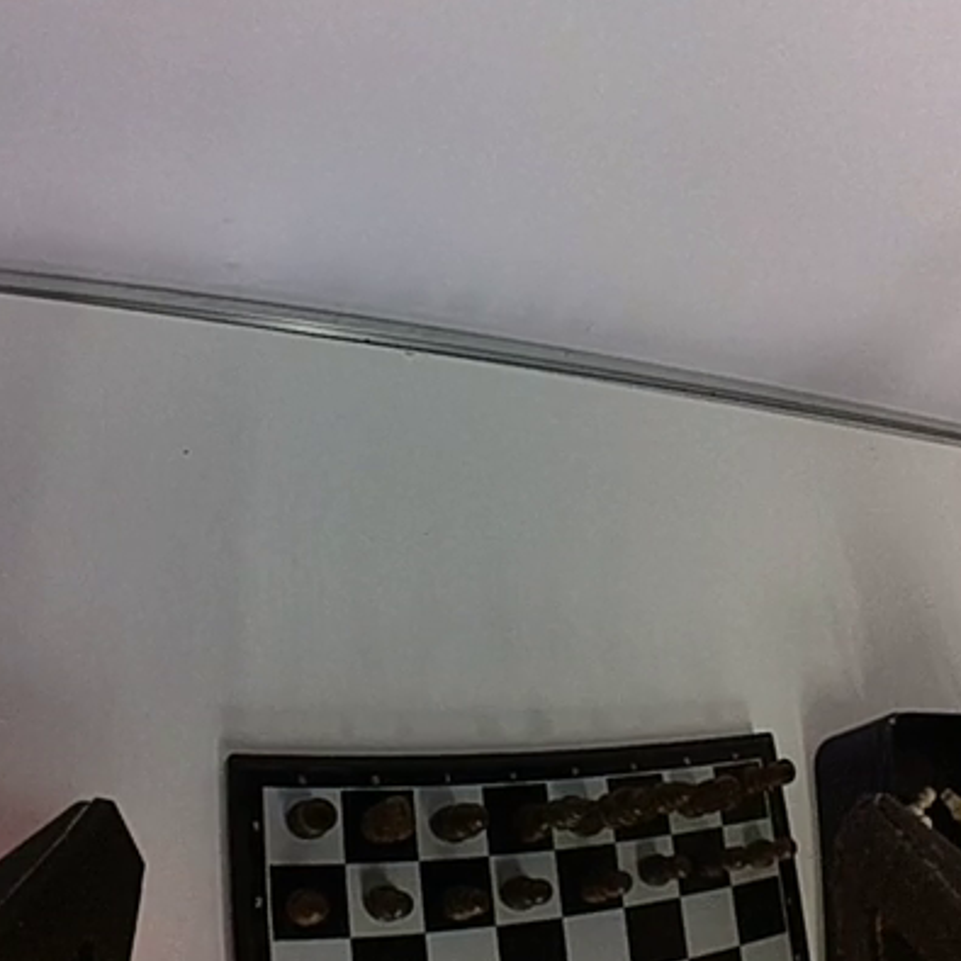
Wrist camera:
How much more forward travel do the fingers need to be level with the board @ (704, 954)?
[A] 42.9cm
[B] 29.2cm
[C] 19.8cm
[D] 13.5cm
[D]
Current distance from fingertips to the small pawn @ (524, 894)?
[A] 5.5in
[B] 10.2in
[B]
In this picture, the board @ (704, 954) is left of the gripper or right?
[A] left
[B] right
[B]
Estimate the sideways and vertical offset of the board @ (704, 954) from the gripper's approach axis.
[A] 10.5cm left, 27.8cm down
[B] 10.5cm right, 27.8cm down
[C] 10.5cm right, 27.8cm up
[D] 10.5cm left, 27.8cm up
[B]
